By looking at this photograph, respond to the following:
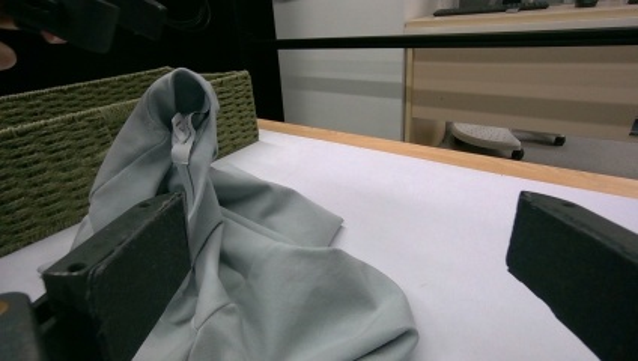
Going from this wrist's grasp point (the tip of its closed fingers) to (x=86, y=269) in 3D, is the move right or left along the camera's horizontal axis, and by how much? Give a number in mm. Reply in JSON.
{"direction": "left", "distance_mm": 48}

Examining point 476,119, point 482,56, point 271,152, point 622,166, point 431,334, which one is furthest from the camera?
point 622,166

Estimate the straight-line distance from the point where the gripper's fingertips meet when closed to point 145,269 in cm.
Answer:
6.4

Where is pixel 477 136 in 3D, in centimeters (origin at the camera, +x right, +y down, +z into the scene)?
(84.5, -23.4, 172.9)

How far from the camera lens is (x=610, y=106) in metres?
1.058

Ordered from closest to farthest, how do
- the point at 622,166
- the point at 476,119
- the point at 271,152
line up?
the point at 271,152
the point at 476,119
the point at 622,166

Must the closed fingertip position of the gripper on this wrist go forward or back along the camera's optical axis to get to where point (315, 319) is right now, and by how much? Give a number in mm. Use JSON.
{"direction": "forward", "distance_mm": 108}

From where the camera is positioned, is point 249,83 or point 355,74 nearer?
point 249,83

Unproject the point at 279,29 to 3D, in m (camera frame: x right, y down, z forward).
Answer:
(-0.193, -0.740, 1.600)

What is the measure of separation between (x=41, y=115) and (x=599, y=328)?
2.274 ft

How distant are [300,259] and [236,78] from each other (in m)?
0.372

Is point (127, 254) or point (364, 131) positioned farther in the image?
point (364, 131)

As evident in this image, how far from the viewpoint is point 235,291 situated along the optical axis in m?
0.241

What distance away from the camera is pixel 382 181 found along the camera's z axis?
0.406m

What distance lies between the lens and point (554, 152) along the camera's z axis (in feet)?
5.492

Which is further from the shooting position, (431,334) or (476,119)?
(476,119)

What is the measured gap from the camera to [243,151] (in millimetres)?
540

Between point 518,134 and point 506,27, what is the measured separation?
929mm

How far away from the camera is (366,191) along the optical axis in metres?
0.385

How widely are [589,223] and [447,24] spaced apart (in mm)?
1366

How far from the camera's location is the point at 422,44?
105.2 centimetres

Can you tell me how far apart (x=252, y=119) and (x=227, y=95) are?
0.063 meters

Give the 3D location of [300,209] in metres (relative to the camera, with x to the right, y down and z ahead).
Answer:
(-0.018, 0.030, 0.329)

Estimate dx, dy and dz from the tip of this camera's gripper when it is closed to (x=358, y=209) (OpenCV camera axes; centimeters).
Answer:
(3.5, 2.6, 24.2)

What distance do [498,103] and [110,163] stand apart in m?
1.362

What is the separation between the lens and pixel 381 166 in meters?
0.443

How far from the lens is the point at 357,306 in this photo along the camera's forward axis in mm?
230
